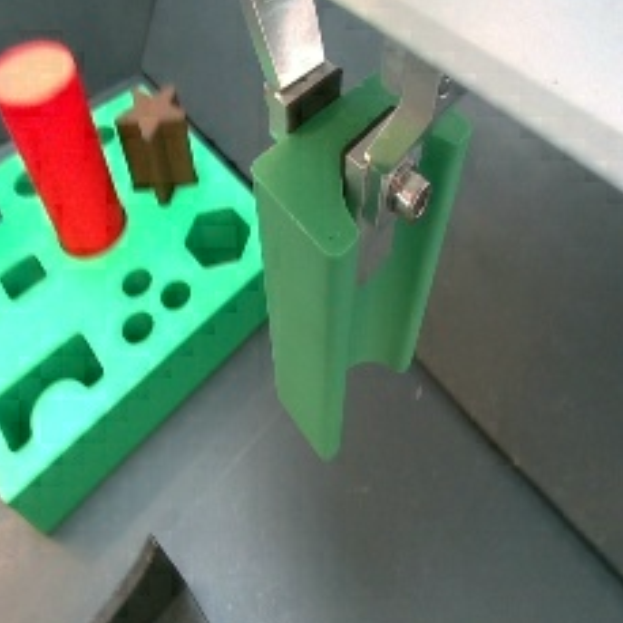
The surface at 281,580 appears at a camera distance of 0.27 m.
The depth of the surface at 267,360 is 0.35 m.
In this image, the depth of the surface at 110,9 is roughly 0.48 m.
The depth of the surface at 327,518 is 0.29 m.
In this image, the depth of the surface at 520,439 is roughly 0.30 m.
